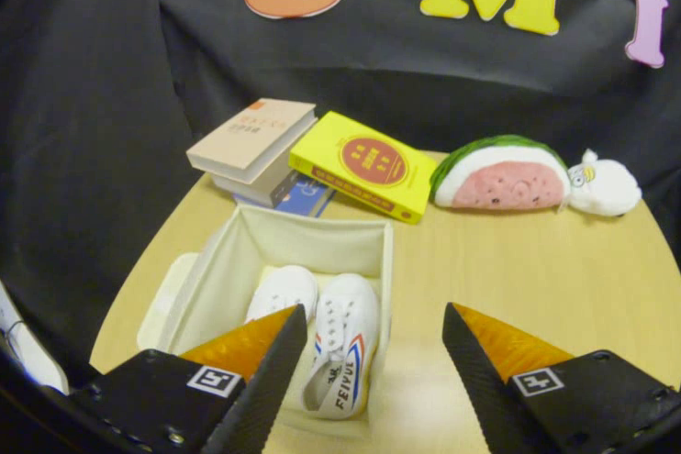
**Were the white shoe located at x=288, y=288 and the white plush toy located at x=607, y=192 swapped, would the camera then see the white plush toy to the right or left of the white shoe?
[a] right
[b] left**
[b] left

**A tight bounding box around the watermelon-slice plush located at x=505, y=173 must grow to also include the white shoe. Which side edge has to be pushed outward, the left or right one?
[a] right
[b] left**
[b] left

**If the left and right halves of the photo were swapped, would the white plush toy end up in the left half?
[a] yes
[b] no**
[a] yes

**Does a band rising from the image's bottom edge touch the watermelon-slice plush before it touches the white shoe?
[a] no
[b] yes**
[a] no

